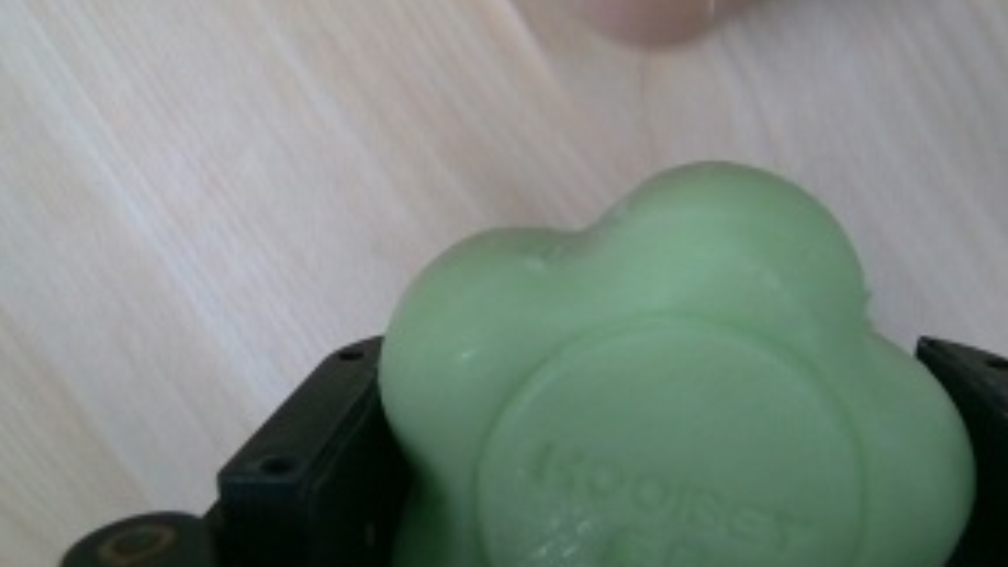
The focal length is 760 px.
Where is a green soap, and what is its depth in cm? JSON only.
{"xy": [687, 453], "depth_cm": 6.3}
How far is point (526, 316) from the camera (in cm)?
6.6
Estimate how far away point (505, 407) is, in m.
0.07
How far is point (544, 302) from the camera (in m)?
0.07
